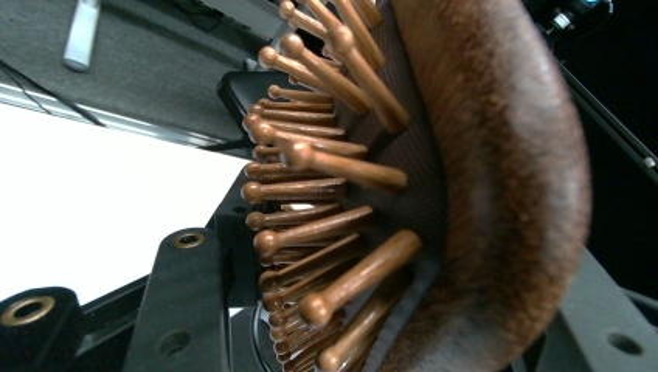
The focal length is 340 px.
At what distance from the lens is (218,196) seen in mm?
403

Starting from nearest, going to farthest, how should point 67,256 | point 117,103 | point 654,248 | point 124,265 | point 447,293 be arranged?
point 447,293
point 67,256
point 124,265
point 654,248
point 117,103

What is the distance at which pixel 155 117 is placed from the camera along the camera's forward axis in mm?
1251

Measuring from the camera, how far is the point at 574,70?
104.3 cm

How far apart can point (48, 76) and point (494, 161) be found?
4.630ft

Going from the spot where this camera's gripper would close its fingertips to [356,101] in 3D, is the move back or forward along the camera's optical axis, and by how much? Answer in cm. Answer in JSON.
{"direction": "back", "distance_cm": 3.5}

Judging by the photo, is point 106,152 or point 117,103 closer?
point 106,152

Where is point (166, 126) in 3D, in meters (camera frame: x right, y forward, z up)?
(-0.609, 1.261, 0.225)

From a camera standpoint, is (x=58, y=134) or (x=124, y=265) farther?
(x=58, y=134)

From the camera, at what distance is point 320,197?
82mm

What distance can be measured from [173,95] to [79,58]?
323mm

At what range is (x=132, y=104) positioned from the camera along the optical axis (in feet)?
3.983

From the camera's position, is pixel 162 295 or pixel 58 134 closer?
pixel 162 295

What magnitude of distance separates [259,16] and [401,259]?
1.697 m

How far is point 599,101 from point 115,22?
5.782 feet

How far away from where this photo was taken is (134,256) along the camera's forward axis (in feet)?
0.981

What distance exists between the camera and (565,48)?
3.569 ft

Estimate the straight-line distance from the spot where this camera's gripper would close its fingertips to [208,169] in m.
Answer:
0.364

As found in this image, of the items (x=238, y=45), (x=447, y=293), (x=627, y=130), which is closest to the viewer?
(x=447, y=293)

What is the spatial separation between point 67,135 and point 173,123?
40.23 inches

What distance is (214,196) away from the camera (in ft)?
1.312

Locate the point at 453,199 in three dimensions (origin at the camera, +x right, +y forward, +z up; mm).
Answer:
(20, 53, -2)

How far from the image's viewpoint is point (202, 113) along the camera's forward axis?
4.647ft

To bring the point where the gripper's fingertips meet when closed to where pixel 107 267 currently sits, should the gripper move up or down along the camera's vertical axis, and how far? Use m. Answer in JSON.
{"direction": "down", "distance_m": 0.066}

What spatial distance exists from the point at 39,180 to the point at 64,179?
2.0 centimetres

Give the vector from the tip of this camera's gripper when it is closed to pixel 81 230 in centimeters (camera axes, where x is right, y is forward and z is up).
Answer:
(-22.0, 17.2, -3.6)

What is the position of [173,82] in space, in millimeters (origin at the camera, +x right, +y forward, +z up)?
(-651, 1400, 431)
